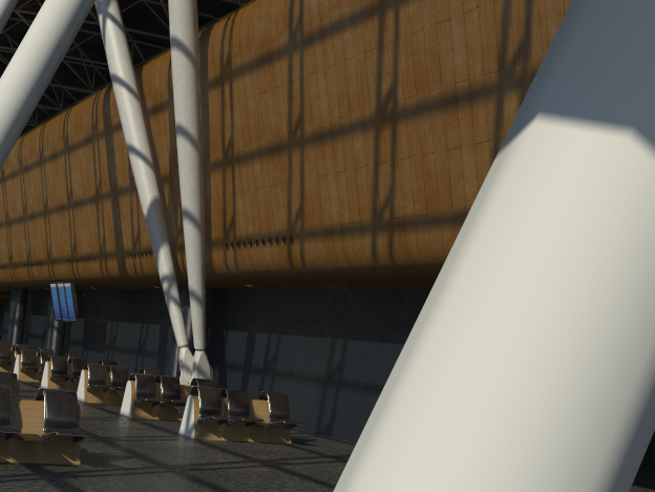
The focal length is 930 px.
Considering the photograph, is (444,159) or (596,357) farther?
(444,159)

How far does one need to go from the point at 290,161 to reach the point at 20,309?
83.6ft

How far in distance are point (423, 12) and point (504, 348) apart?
13537mm

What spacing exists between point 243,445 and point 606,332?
1505 centimetres

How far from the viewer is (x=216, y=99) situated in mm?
19158

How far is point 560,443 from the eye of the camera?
0.43m

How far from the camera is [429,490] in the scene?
0.42 meters

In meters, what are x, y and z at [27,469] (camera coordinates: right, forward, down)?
(-3.38, 10.07, 2.50)

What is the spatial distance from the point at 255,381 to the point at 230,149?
573cm

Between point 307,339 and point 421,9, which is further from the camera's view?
point 307,339

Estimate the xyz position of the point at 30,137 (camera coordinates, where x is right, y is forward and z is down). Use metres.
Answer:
(-9.96, 31.18, -3.64)

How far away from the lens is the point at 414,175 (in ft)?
46.0

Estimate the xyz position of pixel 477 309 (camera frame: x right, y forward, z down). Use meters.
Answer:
(0.07, 0.46, 0.03)

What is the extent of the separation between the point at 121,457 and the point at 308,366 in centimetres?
811

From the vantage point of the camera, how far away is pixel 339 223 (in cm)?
1581

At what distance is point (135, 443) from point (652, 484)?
29.6 ft

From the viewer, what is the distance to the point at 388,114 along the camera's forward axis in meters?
14.4

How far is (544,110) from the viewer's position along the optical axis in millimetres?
508

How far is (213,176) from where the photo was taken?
1964 cm

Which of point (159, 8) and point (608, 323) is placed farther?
point (159, 8)

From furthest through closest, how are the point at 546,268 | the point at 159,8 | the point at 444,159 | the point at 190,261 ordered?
the point at 159,8 → the point at 190,261 → the point at 444,159 → the point at 546,268

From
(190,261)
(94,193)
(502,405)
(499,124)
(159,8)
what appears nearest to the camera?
(502,405)

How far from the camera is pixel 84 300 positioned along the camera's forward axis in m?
30.0
